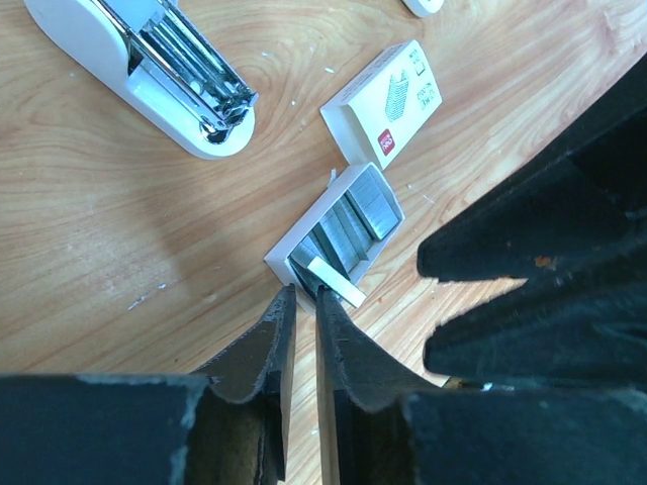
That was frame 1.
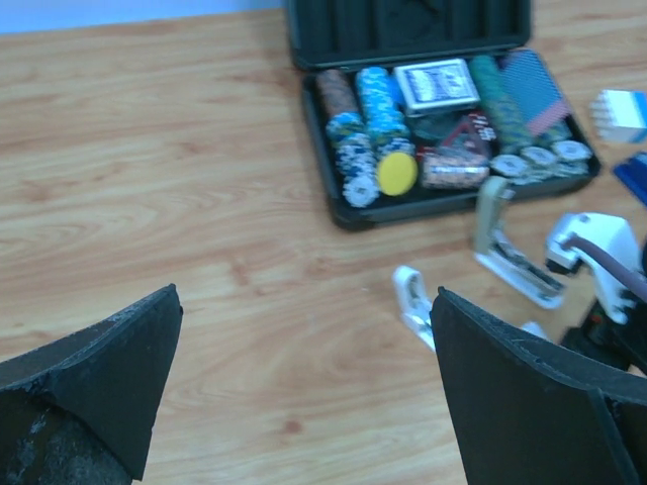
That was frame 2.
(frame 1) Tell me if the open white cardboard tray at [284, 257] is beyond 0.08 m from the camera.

yes

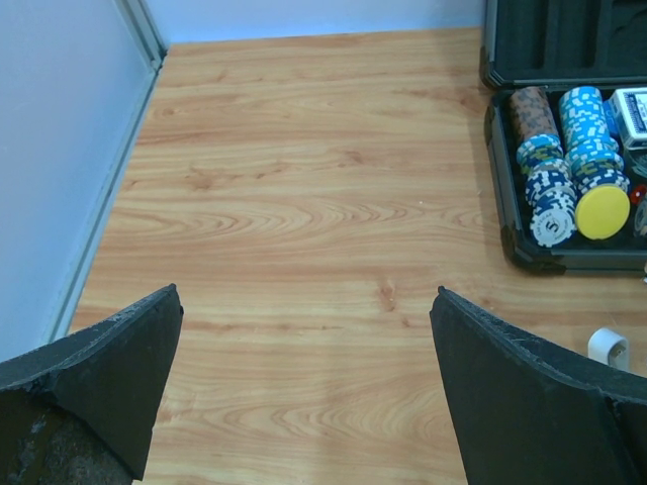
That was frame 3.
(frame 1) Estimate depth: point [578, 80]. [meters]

0.353

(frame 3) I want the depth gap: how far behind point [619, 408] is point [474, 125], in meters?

0.466

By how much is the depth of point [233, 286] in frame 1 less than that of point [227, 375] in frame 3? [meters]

0.254

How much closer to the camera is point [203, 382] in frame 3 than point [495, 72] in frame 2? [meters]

0.169

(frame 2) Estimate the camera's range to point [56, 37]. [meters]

0.603

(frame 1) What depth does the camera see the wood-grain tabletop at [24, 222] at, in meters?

0.106

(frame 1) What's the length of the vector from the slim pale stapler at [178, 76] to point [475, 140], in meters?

0.180

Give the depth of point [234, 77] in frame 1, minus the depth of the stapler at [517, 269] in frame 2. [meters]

-0.359

